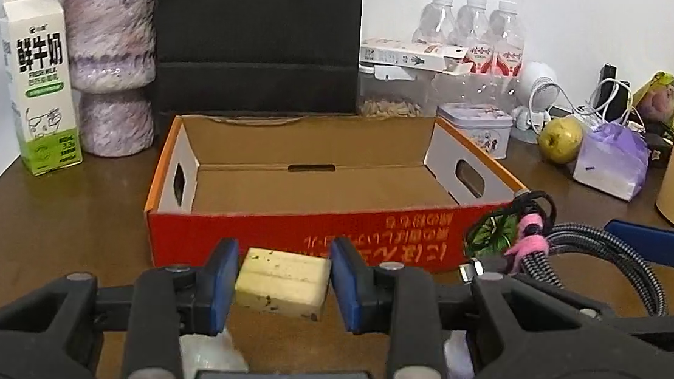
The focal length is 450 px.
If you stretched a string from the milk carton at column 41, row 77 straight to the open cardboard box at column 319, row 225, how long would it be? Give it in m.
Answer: 0.382
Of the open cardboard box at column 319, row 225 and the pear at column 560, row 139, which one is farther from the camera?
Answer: pear
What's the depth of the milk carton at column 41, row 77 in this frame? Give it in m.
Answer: 0.490
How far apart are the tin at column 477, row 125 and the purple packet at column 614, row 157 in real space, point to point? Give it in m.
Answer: 0.207
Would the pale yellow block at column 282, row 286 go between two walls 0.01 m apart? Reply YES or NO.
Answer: NO.
